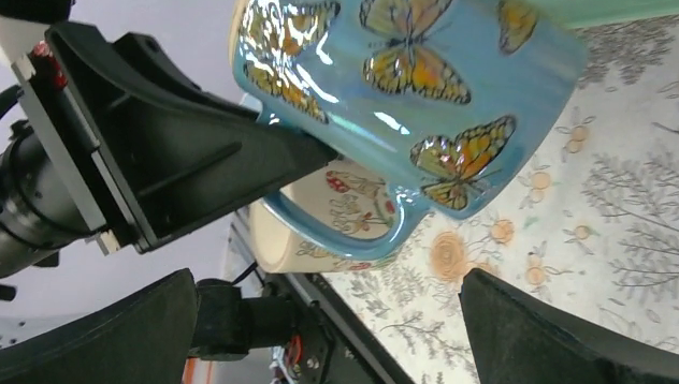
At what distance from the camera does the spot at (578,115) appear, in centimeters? 28.0 cm
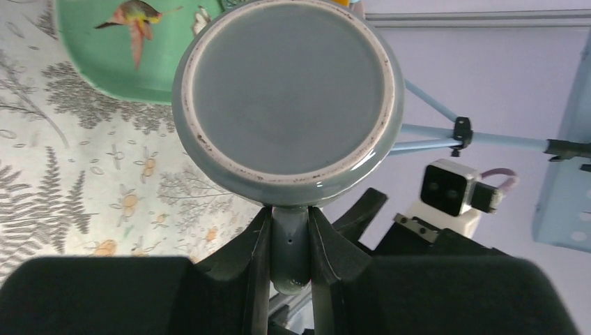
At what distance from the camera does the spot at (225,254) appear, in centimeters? 8.4 cm
